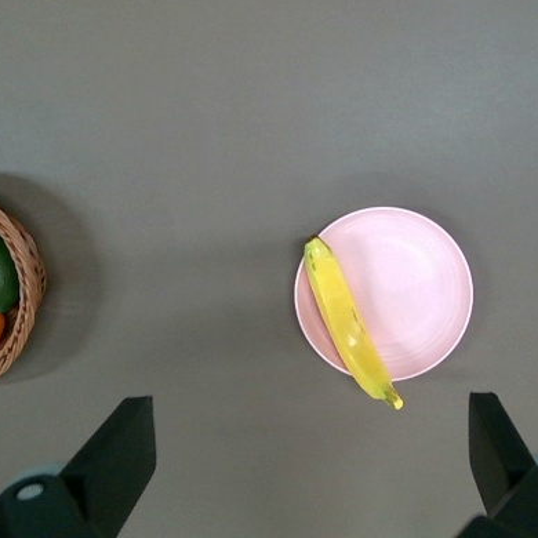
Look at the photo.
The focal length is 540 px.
I need the length of the banana.
a. 183 millimeters
b. 303 millimeters
c. 501 millimeters
-> a.
20 millimeters wide hole, the banana pass or not
a. No
b. Yes
-> a.
The pink plate @ (418,283) is how far from the banana @ (352,326)?
a. 92 millimeters
b. 48 millimeters
-> a.
